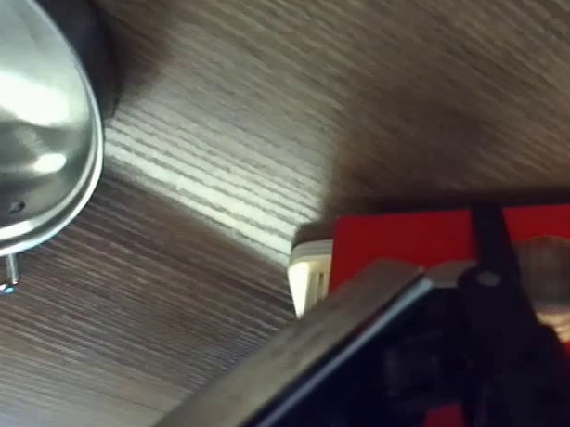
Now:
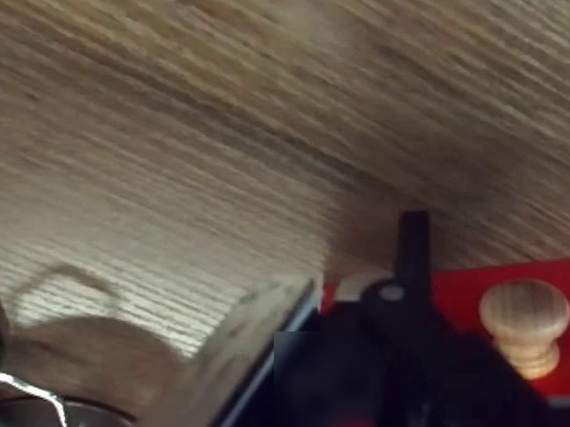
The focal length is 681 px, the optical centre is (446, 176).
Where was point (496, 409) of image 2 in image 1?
on the gripper
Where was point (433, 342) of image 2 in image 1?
on the gripper
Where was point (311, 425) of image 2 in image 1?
on the gripper
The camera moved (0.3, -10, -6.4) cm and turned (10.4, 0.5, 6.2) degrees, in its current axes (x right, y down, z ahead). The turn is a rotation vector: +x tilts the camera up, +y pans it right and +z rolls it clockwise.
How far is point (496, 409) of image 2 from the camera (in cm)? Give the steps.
Same point in image 1: it moves with the camera, so can't triangulate
Depth ~ 8.4 cm
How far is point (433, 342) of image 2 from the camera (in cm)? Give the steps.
Same point in image 1: it moves with the camera, so can't triangulate
Depth ~ 9.8 cm
